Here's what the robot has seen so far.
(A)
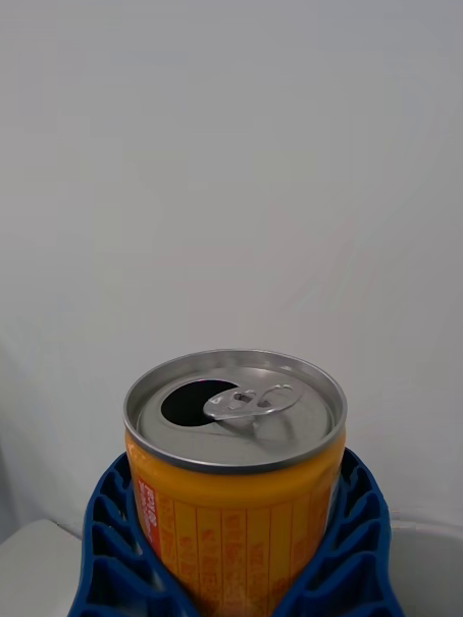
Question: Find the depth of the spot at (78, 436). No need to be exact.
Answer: 19 inches

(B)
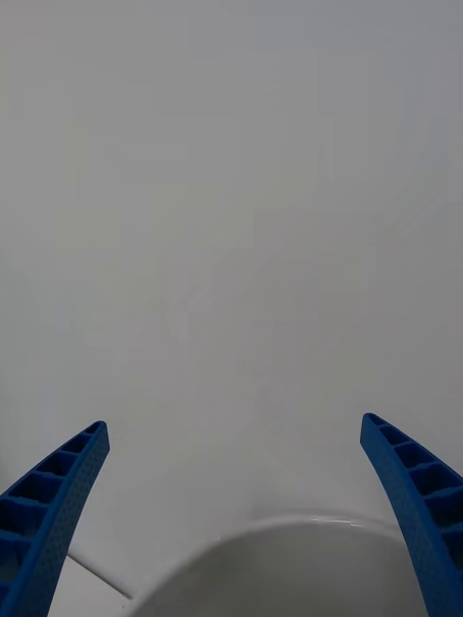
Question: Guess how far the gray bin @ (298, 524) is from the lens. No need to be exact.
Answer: 9 inches

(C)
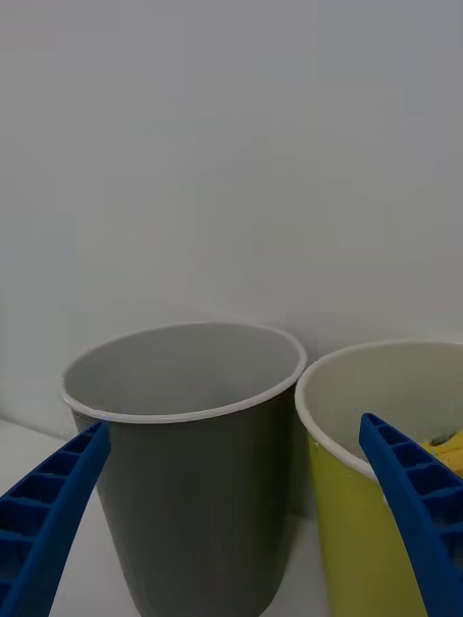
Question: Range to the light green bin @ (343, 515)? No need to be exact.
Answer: 9 inches

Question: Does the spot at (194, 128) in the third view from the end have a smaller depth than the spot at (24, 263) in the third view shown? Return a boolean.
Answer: True

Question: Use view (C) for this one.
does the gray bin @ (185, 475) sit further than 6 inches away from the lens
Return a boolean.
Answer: True

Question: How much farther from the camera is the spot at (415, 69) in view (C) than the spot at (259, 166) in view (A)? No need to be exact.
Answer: 3 inches

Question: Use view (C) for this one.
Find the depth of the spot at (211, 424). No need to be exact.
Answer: 10 inches

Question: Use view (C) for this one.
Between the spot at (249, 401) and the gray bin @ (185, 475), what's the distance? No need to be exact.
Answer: 3 inches

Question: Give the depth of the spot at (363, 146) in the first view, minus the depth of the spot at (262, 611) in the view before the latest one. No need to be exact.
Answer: -2 inches

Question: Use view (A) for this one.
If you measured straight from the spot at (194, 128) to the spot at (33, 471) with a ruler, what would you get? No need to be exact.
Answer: 25 inches

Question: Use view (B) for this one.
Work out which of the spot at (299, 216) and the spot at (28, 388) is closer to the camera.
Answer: The spot at (299, 216)

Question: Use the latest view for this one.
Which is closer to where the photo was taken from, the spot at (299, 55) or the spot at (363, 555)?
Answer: The spot at (363, 555)

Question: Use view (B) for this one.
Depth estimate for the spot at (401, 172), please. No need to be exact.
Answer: 7 inches

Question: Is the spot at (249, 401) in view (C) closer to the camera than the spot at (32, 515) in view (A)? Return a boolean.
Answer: True

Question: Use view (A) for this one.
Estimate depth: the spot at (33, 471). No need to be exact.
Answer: 25 inches

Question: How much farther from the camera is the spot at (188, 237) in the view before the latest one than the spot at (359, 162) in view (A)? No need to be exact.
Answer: 2 inches

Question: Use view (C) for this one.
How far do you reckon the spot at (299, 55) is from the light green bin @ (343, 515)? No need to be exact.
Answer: 14 inches

